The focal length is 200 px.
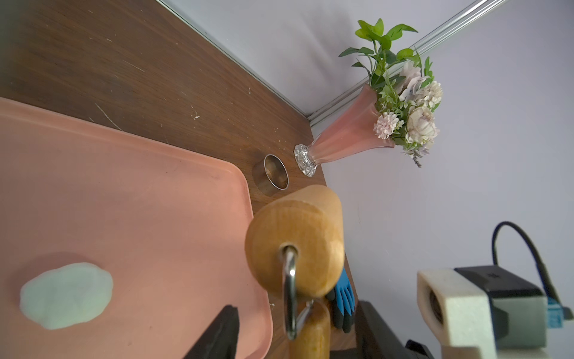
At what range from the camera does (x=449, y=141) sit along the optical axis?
516mm

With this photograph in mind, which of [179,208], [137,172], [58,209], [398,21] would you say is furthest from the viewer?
[398,21]

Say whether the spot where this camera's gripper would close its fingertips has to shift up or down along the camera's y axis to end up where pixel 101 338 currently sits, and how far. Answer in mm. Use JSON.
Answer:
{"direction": "down", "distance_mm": 68}

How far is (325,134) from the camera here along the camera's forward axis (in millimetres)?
547

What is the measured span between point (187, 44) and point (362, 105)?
36.5cm

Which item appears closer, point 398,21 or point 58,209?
point 58,209

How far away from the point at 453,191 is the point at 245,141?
1.701 ft

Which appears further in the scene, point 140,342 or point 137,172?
point 137,172

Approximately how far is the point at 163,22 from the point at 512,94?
73.1cm

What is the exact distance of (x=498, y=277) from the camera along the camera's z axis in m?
0.110

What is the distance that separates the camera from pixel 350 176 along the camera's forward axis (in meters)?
0.670

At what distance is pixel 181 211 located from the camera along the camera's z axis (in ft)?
0.843

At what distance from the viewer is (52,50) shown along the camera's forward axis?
0.688 feet

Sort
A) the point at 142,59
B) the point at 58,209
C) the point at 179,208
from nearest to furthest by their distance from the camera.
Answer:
the point at 58,209 < the point at 179,208 < the point at 142,59

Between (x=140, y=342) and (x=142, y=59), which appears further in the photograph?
(x=142, y=59)

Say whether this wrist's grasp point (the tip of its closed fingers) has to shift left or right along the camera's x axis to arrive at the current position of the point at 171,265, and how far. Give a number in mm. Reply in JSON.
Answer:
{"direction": "left", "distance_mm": 131}

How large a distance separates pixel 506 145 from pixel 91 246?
0.736 metres

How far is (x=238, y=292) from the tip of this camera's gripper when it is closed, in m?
0.212

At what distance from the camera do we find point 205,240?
0.269 metres

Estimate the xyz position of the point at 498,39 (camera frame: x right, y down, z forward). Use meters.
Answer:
(0.499, -0.330, 0.473)

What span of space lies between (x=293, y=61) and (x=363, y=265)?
586mm

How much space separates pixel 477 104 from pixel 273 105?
51.0 cm

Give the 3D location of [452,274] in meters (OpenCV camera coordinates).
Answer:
(0.105, 0.051, 0.127)

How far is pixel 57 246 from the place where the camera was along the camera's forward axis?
167mm

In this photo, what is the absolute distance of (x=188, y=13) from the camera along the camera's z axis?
0.411 m

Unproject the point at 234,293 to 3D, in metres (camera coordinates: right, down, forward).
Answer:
(-0.071, 0.134, 0.274)

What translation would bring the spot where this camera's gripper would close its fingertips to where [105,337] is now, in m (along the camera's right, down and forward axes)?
(-0.155, 0.068, 0.075)
